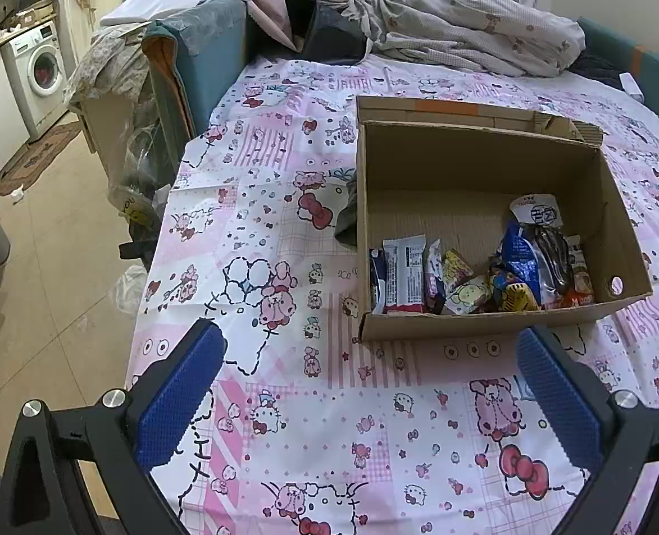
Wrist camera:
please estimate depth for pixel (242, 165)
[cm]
Somewhere near 49.1 centimetres.
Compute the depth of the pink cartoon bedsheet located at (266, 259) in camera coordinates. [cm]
Depth: 38.3 centimetres.
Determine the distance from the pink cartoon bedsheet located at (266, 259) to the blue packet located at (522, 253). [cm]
I get 26.7 centimetres.
